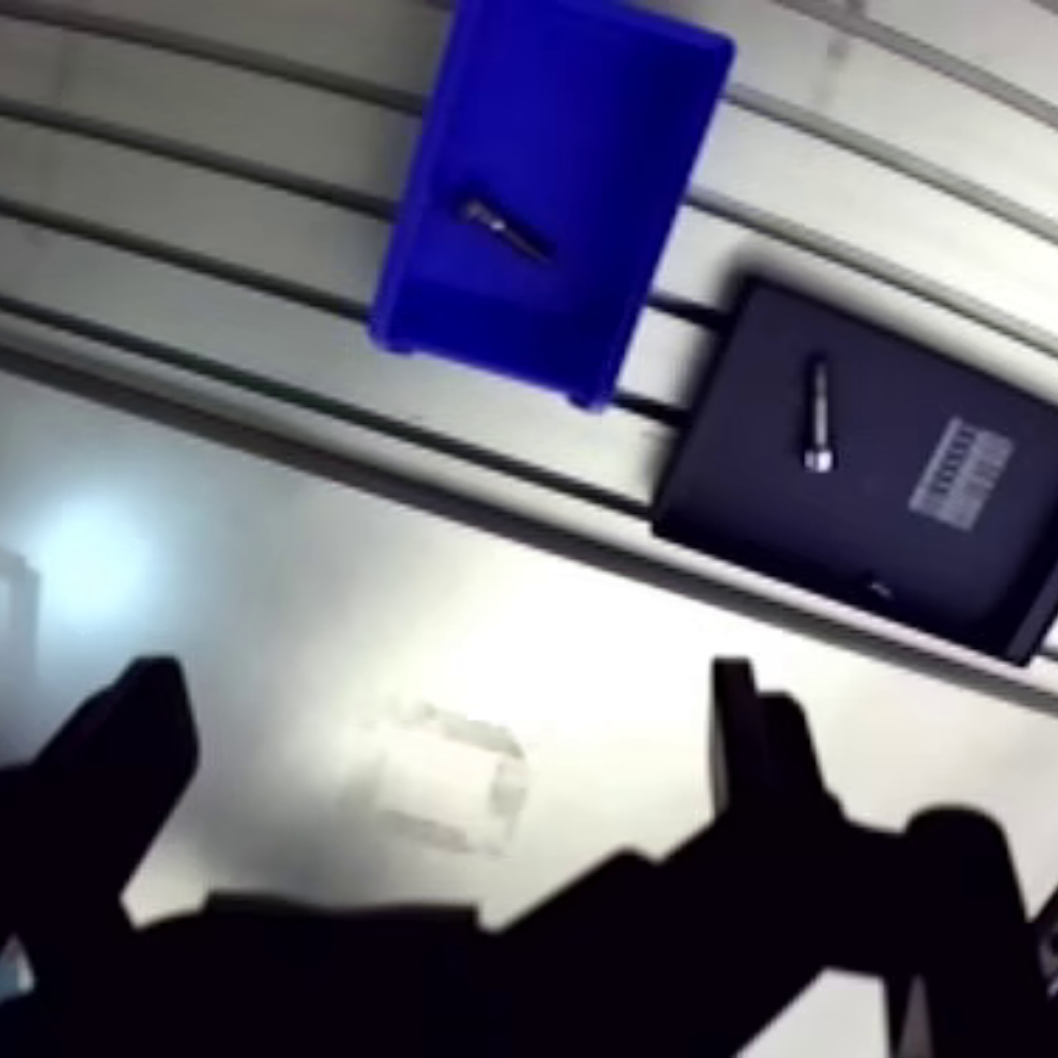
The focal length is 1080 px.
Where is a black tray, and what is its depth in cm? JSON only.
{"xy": [1028, 578], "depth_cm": 52.6}
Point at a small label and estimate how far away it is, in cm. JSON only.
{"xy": [960, 471], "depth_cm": 50.6}
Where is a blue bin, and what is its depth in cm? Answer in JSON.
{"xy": [606, 161], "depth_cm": 44.9}
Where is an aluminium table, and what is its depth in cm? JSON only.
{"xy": [125, 251], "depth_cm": 46.7}
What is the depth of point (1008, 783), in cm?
58.3
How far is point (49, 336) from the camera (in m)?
0.485
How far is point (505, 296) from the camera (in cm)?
47.5
